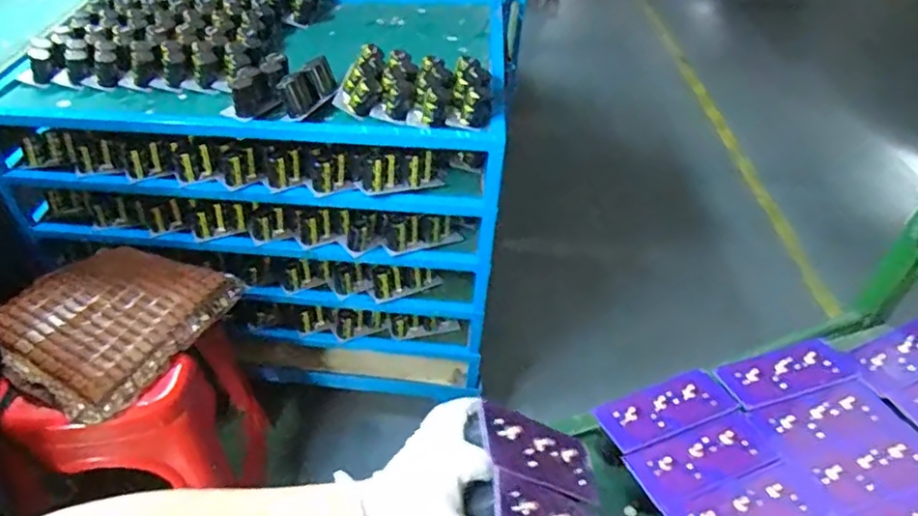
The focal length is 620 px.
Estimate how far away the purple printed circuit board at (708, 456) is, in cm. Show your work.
Endpoints: (640, 486), (756, 432)
Real size ≈ 12.0 cm
Size in pixels = √((756 - 640)² + (486 - 432)²) = 128 px
Distance from the camera = focal length × real size / size in pixels = 620 × 12.0 / 128 = 58.1 cm
